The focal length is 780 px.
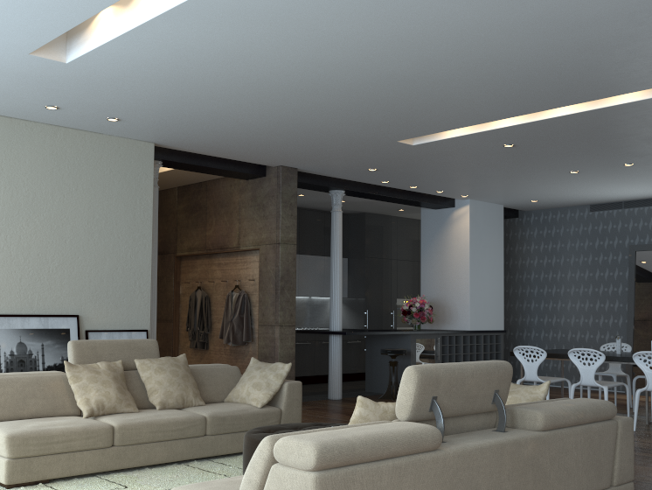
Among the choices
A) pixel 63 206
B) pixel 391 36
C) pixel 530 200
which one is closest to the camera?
pixel 391 36

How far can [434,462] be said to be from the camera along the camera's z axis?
130 inches

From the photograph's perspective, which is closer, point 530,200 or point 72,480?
point 72,480

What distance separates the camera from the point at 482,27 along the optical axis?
497 centimetres

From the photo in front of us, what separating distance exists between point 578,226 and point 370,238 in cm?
354

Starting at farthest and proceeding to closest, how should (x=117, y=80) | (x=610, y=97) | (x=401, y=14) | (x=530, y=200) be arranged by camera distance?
(x=530, y=200), (x=610, y=97), (x=117, y=80), (x=401, y=14)

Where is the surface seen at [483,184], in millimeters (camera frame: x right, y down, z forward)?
(2195, -843, 10842)

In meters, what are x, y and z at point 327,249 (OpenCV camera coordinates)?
(0.02, 0.09, 13.76)

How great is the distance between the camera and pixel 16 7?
469 centimetres

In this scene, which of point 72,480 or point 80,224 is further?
point 80,224

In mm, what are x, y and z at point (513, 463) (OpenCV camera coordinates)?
(900, 1047, 3700)

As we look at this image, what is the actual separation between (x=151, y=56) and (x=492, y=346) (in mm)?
8634

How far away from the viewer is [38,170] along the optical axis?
7486 mm

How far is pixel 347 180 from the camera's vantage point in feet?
35.4

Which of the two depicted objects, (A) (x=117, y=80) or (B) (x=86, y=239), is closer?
(A) (x=117, y=80)

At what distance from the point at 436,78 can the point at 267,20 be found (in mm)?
1683

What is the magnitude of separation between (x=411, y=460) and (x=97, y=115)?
517 cm

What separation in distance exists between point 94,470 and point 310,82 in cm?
332

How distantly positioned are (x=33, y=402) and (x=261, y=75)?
2.98 meters

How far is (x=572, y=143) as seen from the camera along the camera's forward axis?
823cm

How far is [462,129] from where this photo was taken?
7.93m

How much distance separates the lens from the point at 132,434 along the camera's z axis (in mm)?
5562

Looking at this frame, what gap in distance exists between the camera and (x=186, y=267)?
11182 mm
